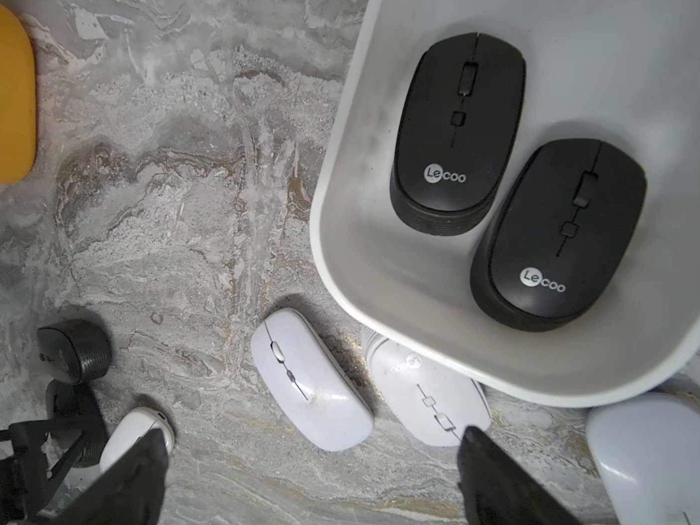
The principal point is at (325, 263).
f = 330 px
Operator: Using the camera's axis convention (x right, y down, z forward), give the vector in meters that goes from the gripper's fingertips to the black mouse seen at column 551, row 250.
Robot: (0.120, -0.054, 0.075)
